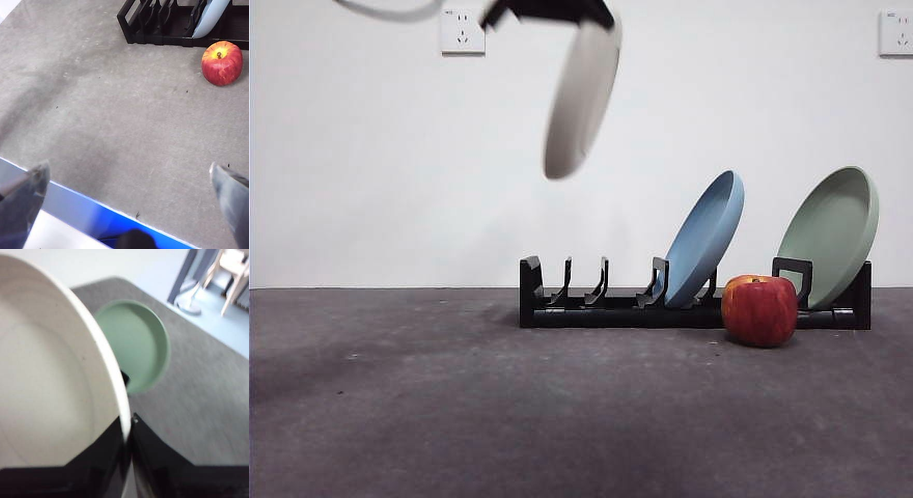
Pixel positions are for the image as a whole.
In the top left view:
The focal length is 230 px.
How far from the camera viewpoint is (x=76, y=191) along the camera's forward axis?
43.0 centimetres

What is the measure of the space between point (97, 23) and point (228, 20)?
0.351 meters

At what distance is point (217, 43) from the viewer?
0.405 meters

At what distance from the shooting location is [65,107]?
1.798ft

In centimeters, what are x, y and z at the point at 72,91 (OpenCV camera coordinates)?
(-12.4, -8.1, 56.7)

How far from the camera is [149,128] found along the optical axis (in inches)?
17.42

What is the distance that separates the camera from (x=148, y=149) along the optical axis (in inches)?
16.59

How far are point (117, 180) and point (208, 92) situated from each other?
0.773 ft

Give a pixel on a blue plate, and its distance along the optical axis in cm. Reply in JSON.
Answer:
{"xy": [211, 17], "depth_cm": 39.2}

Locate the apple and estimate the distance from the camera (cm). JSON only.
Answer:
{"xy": [221, 62], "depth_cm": 38.6}

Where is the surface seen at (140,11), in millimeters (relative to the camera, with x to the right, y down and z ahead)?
(37, -256, 531)

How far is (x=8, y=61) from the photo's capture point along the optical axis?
2.384ft

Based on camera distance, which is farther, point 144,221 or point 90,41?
point 90,41

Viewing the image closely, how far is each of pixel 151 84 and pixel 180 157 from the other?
0.582 ft

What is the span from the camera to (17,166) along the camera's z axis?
0.508 m

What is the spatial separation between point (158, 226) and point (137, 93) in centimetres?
26.2

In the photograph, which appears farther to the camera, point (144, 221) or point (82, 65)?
point (82, 65)

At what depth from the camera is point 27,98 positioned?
61.0cm

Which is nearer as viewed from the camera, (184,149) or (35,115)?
(184,149)
